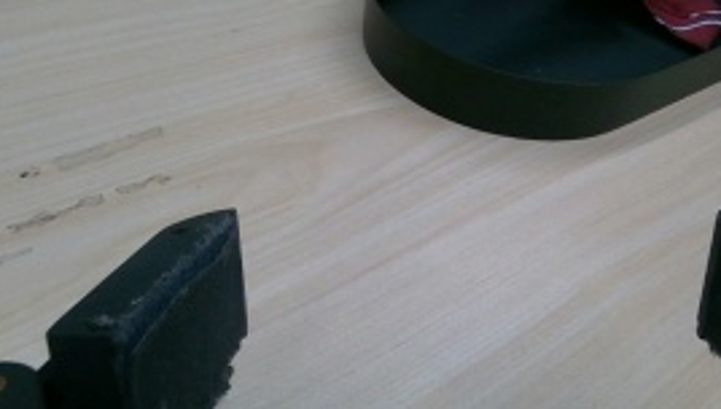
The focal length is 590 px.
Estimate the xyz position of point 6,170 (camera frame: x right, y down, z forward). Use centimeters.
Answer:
(-12.6, -1.2, 22.4)

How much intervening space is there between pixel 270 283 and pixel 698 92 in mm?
237

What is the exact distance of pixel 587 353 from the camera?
180 mm

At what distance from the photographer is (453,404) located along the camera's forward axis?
0.550ft

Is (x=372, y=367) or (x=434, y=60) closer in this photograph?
(x=372, y=367)

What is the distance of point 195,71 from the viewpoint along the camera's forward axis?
0.27 metres

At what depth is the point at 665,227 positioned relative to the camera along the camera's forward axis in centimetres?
21.9

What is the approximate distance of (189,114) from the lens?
0.822 feet

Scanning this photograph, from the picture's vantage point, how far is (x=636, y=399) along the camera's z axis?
16.9 centimetres

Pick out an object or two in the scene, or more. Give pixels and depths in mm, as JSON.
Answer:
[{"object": "tray", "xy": [499, 90], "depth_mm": 238}]

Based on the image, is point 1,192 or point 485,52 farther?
point 485,52

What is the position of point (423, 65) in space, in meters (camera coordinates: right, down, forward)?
(0.028, -0.060, 0.251)

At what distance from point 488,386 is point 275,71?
0.568 ft

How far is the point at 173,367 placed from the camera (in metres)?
0.08

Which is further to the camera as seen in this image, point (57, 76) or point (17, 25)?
point (17, 25)

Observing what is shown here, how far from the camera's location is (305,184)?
0.743ft

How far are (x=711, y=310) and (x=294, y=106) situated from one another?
19.9 cm

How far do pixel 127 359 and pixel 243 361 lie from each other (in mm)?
113
